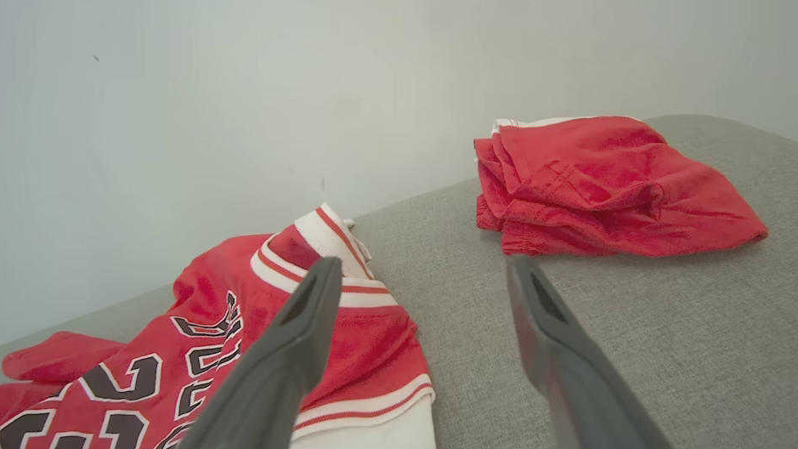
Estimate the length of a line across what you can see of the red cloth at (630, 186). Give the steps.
True span ≈ 15.0 cm
Edge pixels: (482, 186), (732, 186)
Span in the image = 732 - 482 = 250 px
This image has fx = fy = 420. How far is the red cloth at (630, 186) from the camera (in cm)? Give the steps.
Distance from the camera = focal length * true span / span in the image = 420 * 15.0 / 250 = 25.2 cm
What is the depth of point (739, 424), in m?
0.16
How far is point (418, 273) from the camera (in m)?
0.29
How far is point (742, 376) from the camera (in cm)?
17.3
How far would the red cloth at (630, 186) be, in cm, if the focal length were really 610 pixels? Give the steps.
Distance from the camera = focal length * true span / span in the image = 610 * 15.0 / 250 = 36.6 cm
